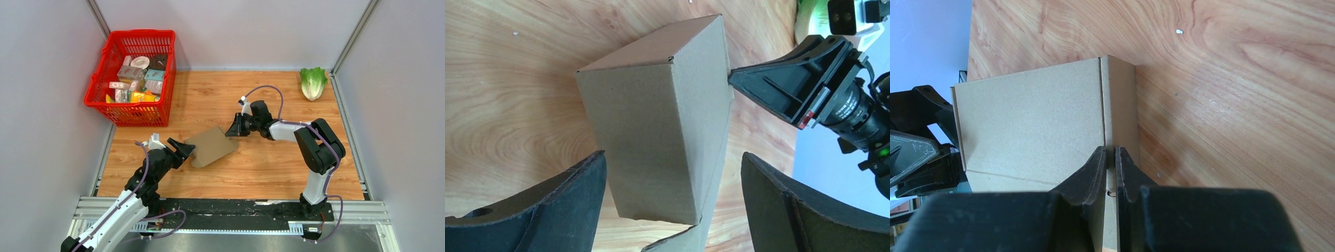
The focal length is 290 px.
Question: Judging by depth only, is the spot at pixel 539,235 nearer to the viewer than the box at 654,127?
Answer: Yes.

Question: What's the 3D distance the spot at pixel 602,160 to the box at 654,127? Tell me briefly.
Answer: Best guess: 2.9 cm.

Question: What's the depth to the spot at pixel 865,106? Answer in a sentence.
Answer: I'd say 30.7 cm.

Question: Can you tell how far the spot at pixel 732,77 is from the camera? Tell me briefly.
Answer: Around 29.0 cm.

